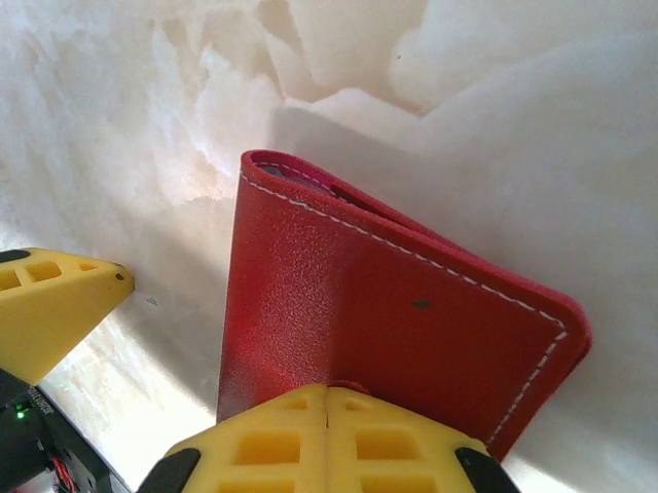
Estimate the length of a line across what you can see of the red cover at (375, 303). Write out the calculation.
Real size ≈ 6.9 cm
Opposite edges: (229, 283), (589, 333)
Apparent size = √((589 − 229)² + (333 − 283)²) = 363 px
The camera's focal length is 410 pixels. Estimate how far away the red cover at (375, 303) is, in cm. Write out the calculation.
Distance = focal length × real size / apparent size = 410 × 6.9 / 363 = 7.8 cm
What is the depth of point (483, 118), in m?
0.064
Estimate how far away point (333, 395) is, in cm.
8.1
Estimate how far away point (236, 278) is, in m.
0.090
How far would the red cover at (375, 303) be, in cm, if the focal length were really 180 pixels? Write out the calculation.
Distance = focal length × real size / apparent size = 180 × 6.9 / 363 = 3.4 cm
